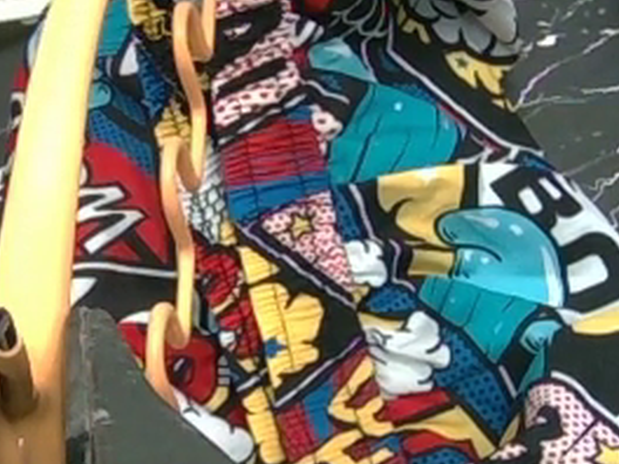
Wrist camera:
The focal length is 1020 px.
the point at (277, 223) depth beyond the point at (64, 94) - 24 cm.
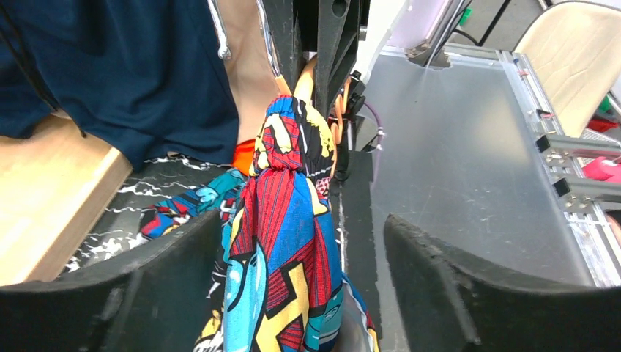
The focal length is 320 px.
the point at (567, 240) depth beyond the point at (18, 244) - 13 cm.
